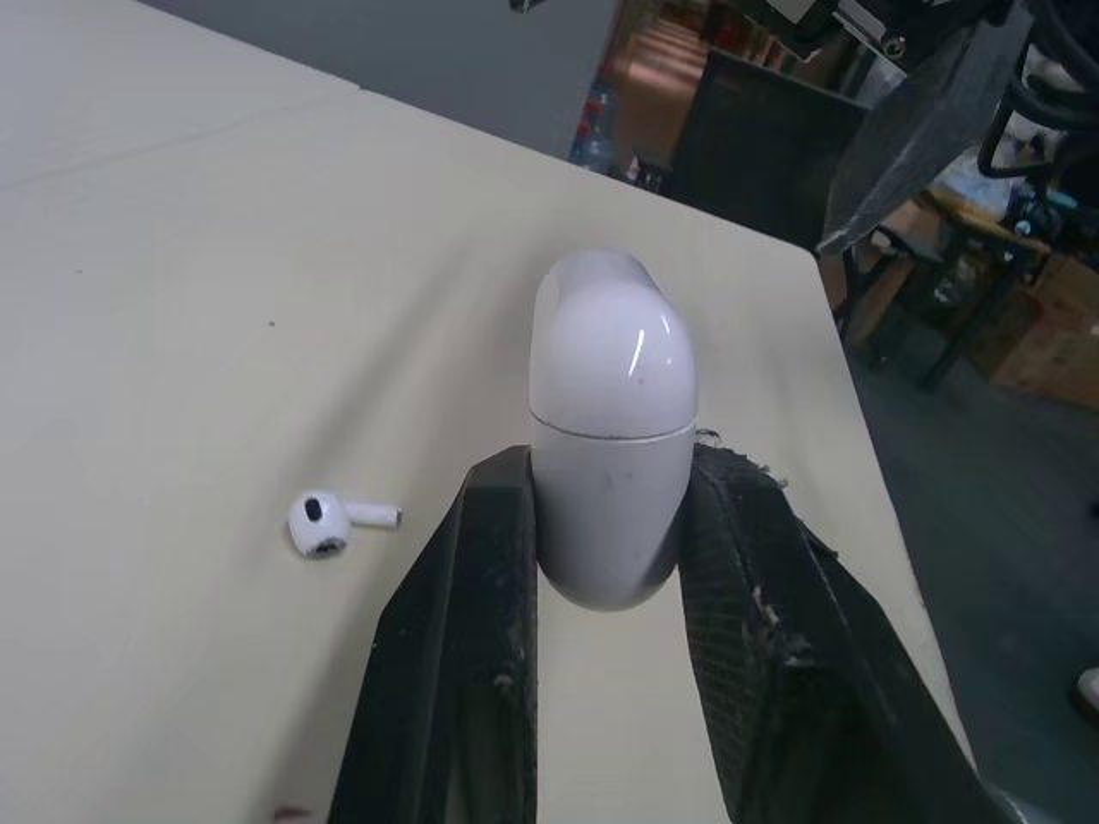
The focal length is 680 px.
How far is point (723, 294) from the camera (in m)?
0.45
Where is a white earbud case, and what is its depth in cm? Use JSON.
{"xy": [610, 450], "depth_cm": 7.6}
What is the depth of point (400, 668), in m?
0.06
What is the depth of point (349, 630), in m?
0.17
